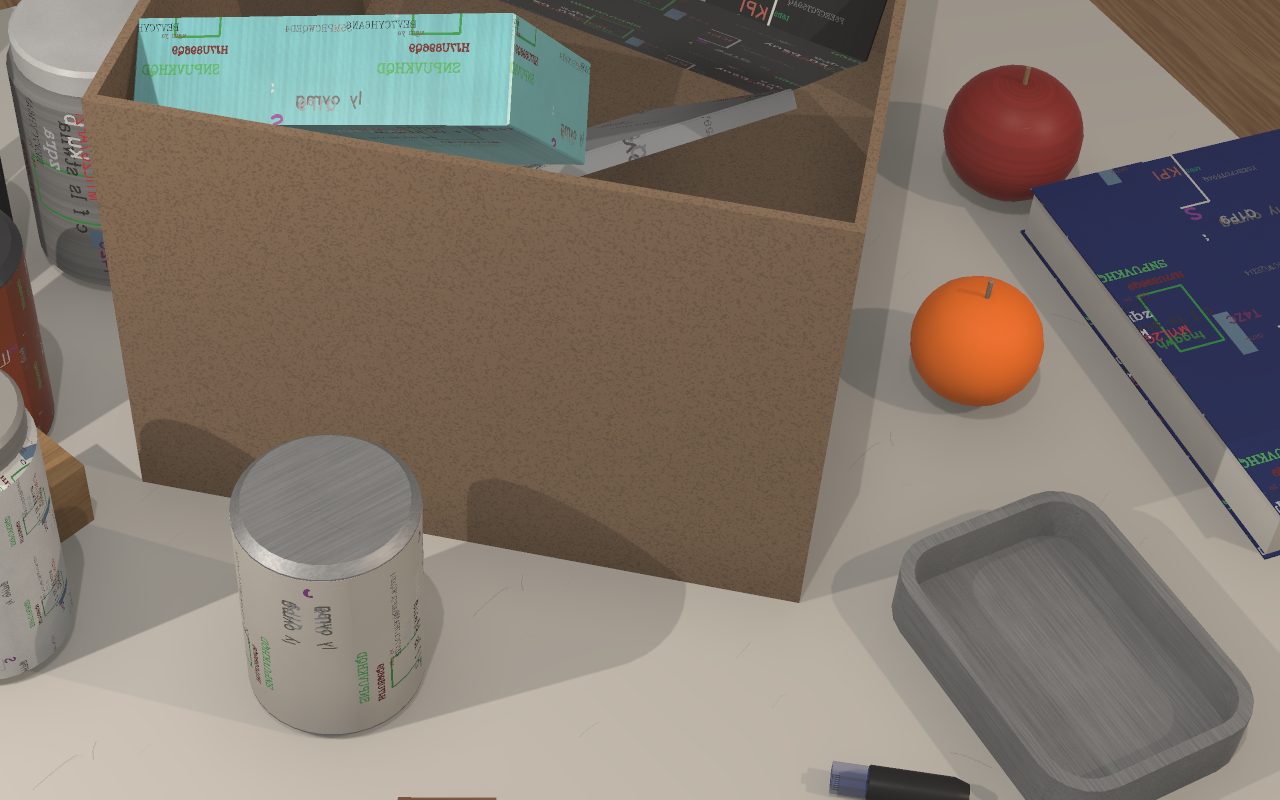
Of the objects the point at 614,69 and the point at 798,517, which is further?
the point at 614,69

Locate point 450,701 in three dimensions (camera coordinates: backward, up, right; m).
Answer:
(-0.922, -0.126, -0.079)

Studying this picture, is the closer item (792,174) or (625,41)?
(625,41)

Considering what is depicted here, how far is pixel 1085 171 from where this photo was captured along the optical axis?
1.180 m

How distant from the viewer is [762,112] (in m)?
1.043

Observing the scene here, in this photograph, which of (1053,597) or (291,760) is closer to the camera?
(291,760)

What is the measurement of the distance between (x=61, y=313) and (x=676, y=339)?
13.95 inches

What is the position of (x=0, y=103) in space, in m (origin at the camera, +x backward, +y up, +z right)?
(-1.167, 0.157, -0.338)

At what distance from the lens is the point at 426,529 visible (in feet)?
3.217

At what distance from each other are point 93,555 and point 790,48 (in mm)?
376

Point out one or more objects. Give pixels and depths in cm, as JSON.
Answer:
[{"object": "plug", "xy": [894, 783], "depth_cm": 89.2}, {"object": "can", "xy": [330, 582], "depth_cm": 82.9}]

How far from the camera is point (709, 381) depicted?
879mm

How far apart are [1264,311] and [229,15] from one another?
51.0cm

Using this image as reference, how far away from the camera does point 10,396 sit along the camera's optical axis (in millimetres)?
843

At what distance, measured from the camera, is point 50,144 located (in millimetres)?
1011

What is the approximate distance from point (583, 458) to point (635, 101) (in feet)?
1.071

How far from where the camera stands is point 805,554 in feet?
3.098

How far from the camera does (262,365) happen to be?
3.027 ft
